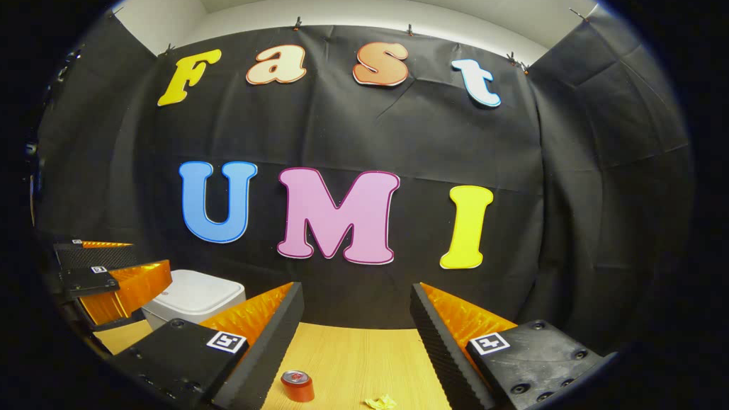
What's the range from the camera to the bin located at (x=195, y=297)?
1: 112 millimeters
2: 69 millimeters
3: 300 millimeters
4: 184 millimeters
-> 3
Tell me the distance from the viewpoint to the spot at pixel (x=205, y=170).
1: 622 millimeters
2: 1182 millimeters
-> 1
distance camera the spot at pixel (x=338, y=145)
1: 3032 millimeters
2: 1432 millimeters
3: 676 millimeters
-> 3
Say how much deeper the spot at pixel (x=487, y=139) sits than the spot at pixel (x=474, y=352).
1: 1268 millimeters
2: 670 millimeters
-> 2
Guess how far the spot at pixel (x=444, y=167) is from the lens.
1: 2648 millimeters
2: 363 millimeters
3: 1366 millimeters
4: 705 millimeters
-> 4
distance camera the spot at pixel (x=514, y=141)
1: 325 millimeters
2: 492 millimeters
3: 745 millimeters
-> 3
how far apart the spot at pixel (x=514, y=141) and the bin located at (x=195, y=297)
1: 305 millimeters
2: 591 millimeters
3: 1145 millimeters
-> 3
